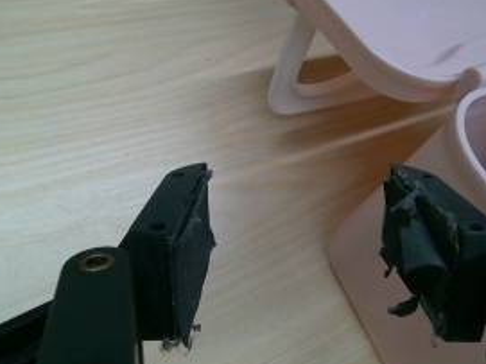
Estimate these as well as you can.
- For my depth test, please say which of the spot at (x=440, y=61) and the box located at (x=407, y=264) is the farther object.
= spot at (x=440, y=61)
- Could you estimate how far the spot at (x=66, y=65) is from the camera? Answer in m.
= 0.259
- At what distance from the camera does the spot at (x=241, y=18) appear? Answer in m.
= 0.316
